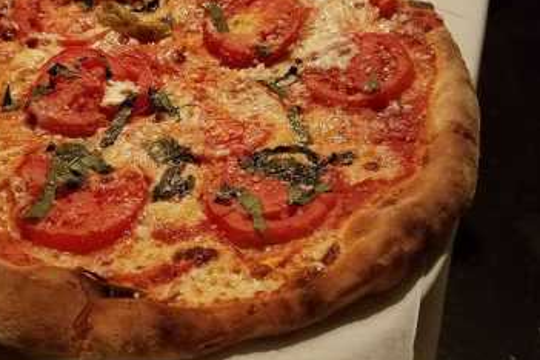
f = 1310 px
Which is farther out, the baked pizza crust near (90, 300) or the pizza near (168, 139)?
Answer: The pizza
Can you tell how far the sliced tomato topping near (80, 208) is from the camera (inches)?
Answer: 25.1 inches
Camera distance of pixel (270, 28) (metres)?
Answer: 0.749 metres
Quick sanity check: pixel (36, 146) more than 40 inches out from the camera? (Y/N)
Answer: N
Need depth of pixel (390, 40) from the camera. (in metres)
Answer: 0.727 metres
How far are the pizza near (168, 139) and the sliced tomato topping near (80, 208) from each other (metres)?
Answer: 0.074 metres
